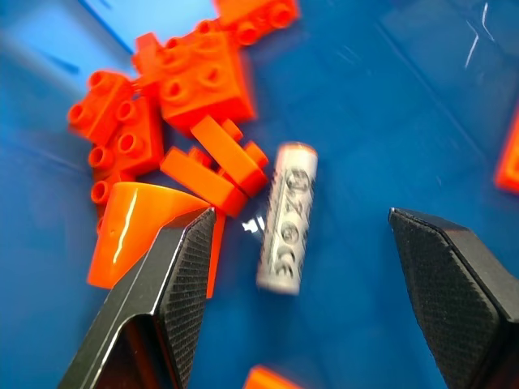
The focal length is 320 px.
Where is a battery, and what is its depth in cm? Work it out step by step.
Location: (285, 217)
Edges: (276, 291), (299, 142)
Size in the image = sqrt((299 - 276)^2 + (291 - 142)^2) = 151 px
Physical size ≈ 5.0 cm
Distance from the camera = focal length * physical size / size in the image = 320 * 5.0 / 151 = 10.6 cm
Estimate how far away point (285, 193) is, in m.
0.106
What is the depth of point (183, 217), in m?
0.092
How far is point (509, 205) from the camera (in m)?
0.098
